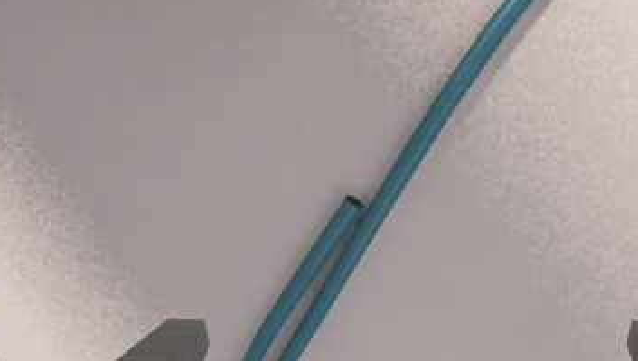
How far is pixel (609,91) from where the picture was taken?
about 15.2 cm
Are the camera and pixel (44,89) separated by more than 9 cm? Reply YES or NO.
YES
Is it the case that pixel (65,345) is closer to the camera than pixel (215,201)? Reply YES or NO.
NO
